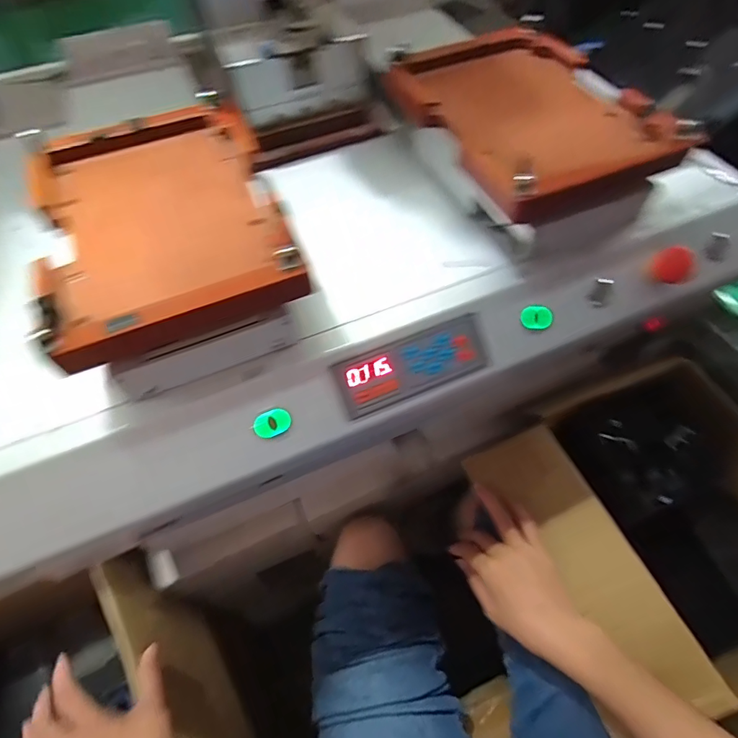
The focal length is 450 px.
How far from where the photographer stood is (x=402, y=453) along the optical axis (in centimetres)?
62.9

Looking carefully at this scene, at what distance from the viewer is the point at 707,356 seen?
1.809 ft

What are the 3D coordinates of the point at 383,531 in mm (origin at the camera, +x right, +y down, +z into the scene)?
(20, 218, 599)

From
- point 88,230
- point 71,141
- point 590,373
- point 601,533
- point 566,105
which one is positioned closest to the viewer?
point 88,230

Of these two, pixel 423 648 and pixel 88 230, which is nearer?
pixel 88 230

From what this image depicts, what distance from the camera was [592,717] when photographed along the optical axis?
41.9 centimetres

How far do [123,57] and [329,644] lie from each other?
67.4 centimetres

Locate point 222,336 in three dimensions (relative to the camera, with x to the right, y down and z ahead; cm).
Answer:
(-9.4, -2.1, 28.7)

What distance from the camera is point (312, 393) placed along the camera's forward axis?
12.56 inches

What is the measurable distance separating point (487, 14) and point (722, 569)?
0.73 meters

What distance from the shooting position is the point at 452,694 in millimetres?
499

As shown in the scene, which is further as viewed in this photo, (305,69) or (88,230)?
(305,69)

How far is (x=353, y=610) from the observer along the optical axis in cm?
50.8

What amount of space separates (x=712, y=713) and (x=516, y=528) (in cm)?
21.0

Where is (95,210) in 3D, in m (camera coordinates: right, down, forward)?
(-0.196, -0.114, 0.321)

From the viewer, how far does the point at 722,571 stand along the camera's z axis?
53.6 cm

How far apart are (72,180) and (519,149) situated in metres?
0.35

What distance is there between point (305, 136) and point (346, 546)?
483mm

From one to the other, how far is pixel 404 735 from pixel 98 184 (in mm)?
570

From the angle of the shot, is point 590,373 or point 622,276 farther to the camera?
point 590,373

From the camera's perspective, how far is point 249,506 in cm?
58.3

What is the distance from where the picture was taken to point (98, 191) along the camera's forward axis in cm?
33.0

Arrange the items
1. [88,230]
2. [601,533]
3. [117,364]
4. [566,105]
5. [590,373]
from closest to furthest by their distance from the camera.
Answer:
[117,364] < [88,230] < [566,105] < [601,533] < [590,373]
